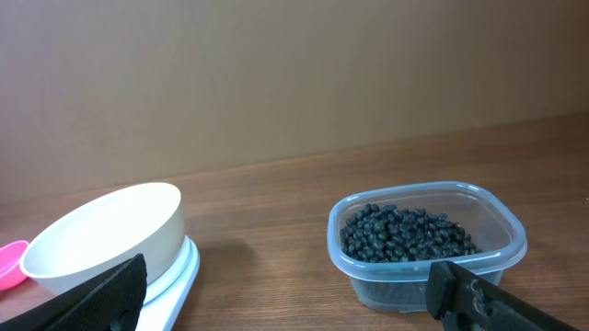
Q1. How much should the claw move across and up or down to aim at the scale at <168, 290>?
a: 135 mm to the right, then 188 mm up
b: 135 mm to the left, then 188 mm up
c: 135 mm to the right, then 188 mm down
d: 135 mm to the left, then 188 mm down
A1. d

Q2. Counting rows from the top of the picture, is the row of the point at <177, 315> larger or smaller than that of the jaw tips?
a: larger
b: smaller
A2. a

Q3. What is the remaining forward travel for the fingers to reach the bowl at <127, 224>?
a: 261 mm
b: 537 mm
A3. a

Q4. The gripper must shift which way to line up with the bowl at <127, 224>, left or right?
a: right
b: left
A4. b

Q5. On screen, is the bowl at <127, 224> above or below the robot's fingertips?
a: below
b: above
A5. b

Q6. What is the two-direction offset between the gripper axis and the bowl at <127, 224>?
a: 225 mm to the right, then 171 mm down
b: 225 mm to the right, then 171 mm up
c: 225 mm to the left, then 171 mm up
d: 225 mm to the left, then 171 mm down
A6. d

